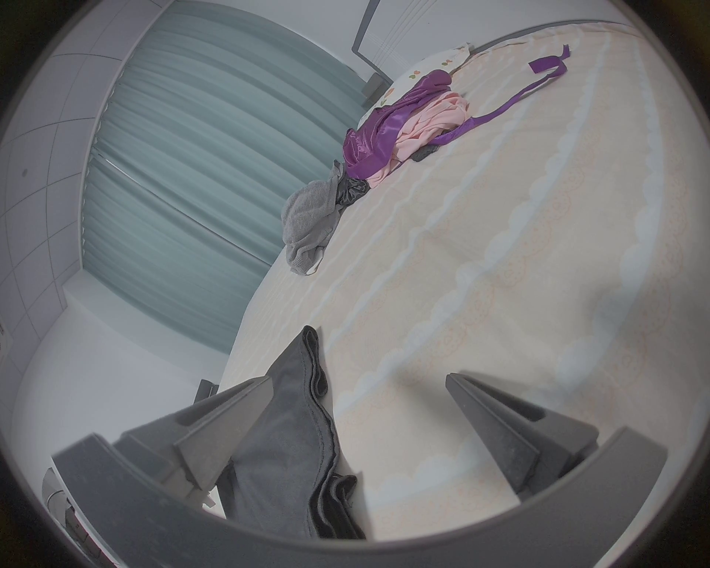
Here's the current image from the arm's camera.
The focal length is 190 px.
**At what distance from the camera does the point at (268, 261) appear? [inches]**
64.8 in or so.

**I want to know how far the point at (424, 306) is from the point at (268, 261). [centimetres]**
Straight line: 174.3 cm.

